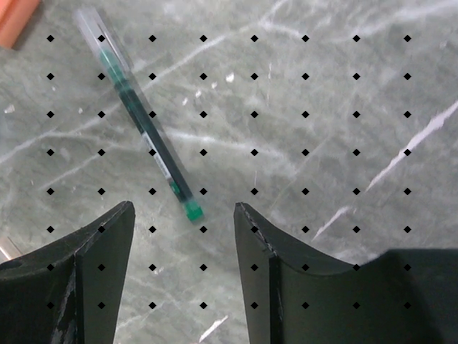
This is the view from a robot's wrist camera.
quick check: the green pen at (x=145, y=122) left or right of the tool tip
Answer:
left
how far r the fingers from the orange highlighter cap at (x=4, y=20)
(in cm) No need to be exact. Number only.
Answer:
16
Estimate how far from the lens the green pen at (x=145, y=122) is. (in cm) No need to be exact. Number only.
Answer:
18
